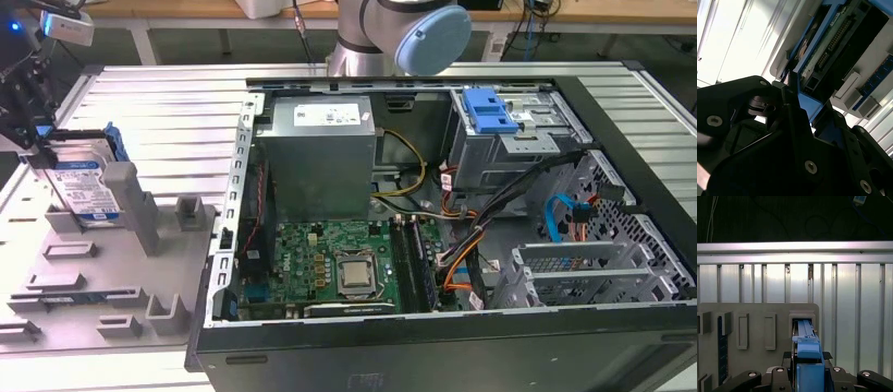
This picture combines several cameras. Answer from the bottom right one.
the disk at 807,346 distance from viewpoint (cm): 12
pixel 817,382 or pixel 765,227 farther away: pixel 765,227
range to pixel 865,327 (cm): 27
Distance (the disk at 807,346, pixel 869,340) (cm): 19
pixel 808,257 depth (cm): 28
